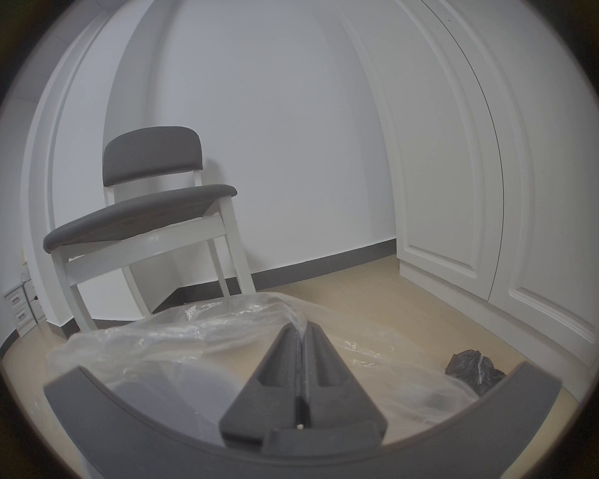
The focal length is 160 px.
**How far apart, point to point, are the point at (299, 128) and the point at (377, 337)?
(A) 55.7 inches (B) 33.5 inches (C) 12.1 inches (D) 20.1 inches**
B

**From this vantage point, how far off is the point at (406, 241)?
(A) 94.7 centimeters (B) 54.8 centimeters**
B

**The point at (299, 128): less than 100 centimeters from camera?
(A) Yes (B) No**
A

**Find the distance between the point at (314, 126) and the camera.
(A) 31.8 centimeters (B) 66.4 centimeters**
B

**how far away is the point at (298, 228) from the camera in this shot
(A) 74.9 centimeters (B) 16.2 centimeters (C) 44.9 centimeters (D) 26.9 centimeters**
A

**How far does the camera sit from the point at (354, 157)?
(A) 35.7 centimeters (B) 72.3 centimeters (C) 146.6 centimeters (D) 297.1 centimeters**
B

